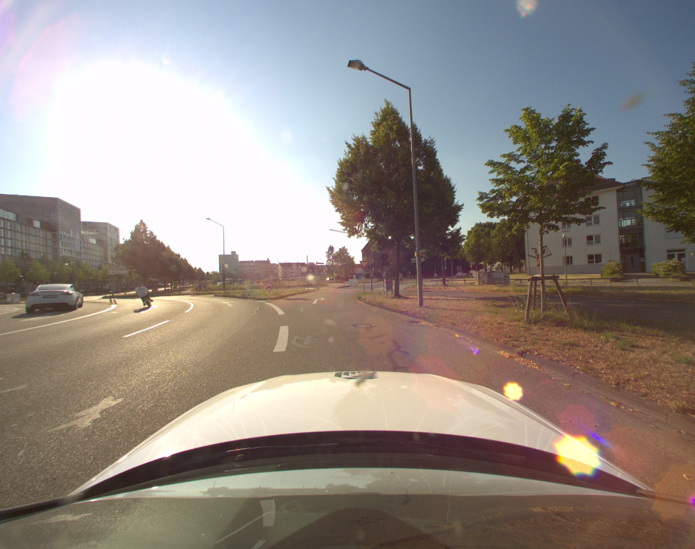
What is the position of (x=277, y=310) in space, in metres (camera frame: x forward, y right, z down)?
(12.87, -3.68, 1.82)

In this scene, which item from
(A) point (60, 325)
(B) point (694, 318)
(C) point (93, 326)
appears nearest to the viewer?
(B) point (694, 318)

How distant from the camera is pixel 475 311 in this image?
899 centimetres

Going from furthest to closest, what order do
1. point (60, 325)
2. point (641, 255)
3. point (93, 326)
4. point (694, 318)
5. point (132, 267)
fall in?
point (132, 267)
point (641, 255)
point (60, 325)
point (93, 326)
point (694, 318)

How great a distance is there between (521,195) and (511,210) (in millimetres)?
437

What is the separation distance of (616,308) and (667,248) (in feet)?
127

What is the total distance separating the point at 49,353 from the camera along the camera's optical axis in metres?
5.80

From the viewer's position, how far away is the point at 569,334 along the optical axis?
5583mm

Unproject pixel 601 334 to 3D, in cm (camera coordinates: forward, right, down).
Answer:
(545, 521, 128)

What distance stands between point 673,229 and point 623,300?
318cm

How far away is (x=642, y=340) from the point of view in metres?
5.00

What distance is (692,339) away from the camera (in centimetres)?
496

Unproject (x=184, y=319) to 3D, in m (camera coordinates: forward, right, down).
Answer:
(10.68, -6.91, 1.87)

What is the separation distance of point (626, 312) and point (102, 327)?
56.5 feet

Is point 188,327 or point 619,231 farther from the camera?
point 619,231

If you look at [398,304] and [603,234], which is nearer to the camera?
[398,304]

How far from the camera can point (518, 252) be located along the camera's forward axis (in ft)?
241

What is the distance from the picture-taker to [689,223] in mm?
9541

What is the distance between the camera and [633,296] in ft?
33.7

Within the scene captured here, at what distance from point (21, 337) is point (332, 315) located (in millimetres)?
9463

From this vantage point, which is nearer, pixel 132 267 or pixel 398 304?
pixel 398 304

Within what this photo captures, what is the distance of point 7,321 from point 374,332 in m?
17.2

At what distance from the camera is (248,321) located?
950cm
